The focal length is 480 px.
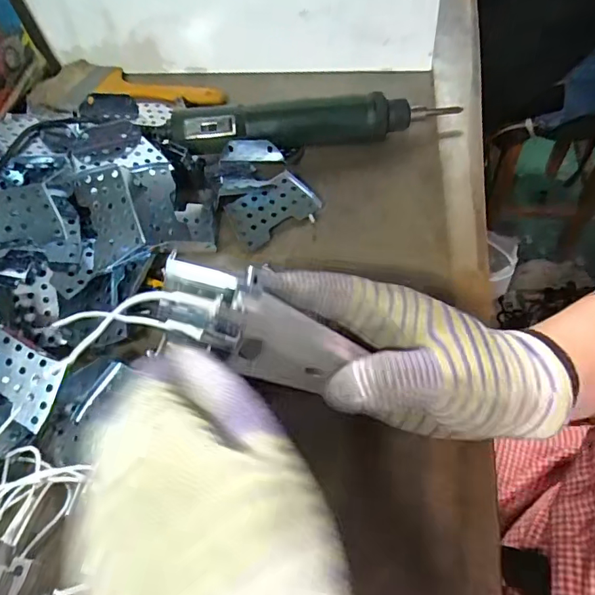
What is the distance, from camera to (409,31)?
0.437m

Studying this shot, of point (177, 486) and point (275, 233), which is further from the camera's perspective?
point (275, 233)

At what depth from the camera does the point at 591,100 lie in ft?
2.823

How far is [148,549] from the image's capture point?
0.149 m

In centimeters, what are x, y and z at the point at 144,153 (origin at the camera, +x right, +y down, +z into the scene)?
(-12.2, -11.5, 36.9)

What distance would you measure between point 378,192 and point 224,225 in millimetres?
132

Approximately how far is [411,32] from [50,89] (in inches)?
14.10

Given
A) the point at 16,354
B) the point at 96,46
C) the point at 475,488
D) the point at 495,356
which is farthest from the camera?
the point at 96,46

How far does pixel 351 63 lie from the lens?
1.525 ft

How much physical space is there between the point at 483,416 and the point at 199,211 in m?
0.252

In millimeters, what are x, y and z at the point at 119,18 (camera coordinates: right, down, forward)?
(-185, -291, 472)

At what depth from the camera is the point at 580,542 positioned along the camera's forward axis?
11.50 inches

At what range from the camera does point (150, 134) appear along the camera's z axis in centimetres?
38.7

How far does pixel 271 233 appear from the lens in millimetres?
376

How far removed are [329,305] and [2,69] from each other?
41.9 centimetres

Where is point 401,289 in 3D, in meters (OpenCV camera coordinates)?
(0.053, -0.005, 0.249)

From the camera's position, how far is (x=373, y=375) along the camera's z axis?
0.714 ft

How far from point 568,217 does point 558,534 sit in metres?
1.168

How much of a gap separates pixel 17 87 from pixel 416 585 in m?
0.524

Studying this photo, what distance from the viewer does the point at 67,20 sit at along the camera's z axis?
18.32 inches

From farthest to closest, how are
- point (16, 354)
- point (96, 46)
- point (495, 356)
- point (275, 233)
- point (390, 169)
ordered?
point (96, 46), point (390, 169), point (275, 233), point (16, 354), point (495, 356)

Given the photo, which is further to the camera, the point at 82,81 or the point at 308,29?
the point at 82,81

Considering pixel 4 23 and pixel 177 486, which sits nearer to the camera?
pixel 177 486
